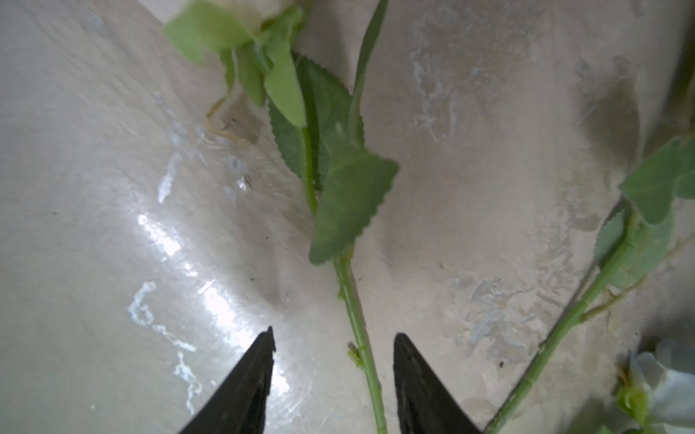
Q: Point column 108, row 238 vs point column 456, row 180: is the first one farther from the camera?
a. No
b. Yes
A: a.
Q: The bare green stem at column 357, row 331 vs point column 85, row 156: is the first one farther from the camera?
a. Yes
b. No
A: a.
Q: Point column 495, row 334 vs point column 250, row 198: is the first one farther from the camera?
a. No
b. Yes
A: b.
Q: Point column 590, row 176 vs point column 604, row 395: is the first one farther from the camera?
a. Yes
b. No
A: b.
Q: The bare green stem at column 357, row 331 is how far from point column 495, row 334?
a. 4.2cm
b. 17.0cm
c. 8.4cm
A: c.
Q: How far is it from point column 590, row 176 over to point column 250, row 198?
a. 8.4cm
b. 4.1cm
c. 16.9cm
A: c.
